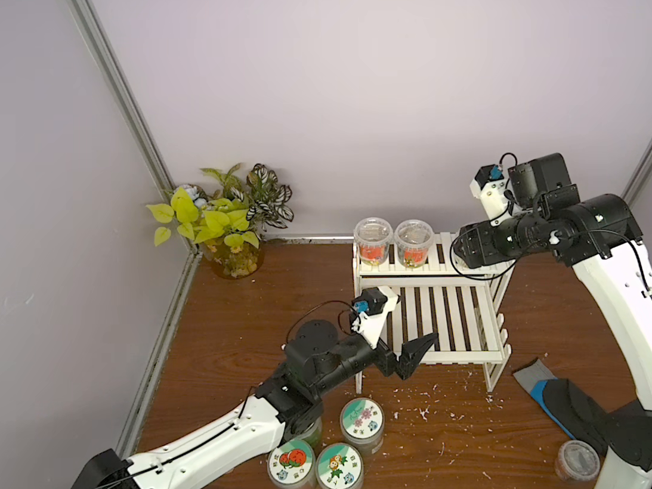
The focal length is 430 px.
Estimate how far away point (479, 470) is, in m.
0.83
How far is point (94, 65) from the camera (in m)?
0.86
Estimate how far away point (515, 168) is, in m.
0.55
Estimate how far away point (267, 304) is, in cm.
111.0
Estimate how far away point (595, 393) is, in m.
0.93
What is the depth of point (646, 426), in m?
0.47
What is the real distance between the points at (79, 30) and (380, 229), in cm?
67.8
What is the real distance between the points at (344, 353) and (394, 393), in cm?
34.0
